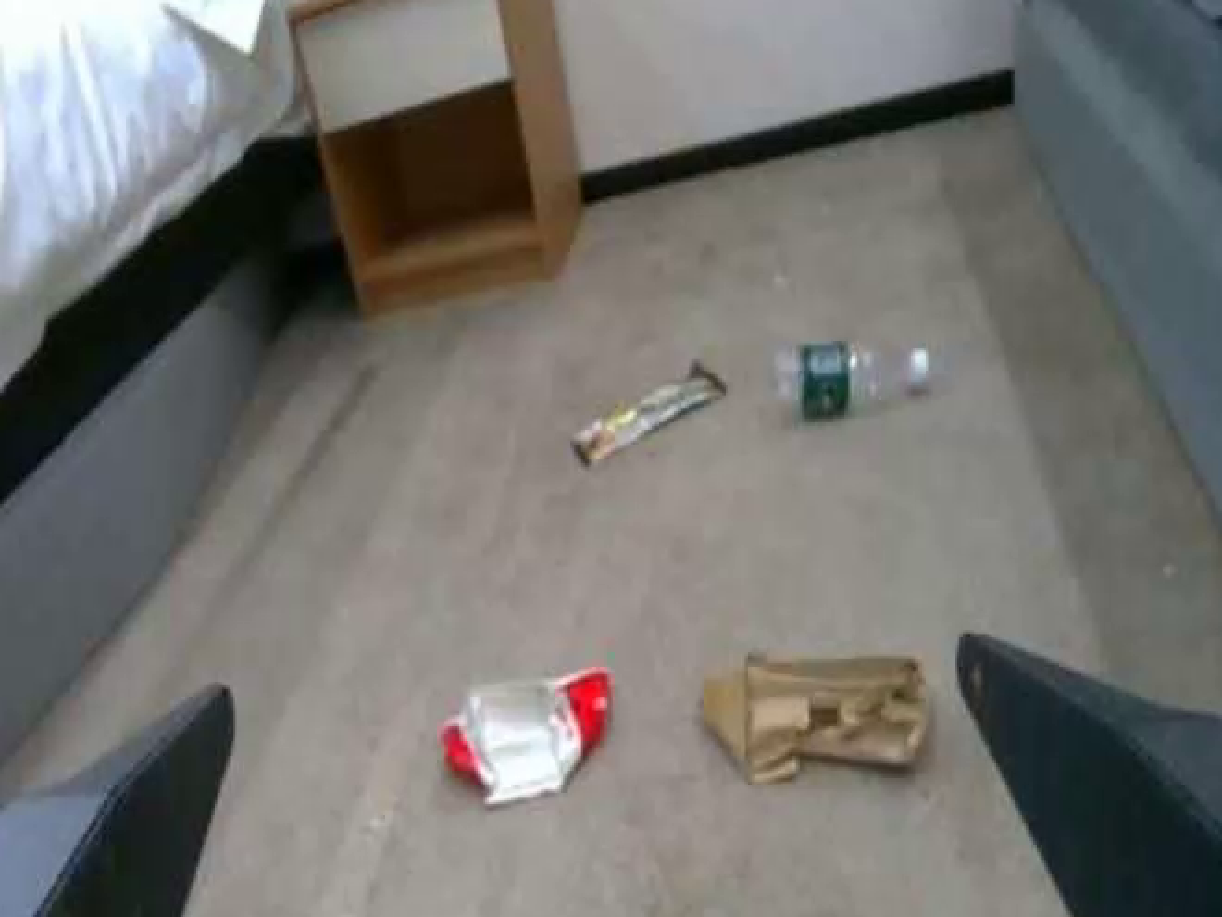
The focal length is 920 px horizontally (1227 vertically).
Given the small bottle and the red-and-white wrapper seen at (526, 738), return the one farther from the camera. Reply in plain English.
The small bottle is the more distant one.
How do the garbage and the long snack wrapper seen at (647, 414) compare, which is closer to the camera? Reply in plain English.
The closer one is the garbage.
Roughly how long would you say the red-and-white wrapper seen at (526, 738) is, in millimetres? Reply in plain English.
Approximately 148 millimetres.
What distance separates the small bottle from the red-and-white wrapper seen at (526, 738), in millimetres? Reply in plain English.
Around 528 millimetres, point to point.
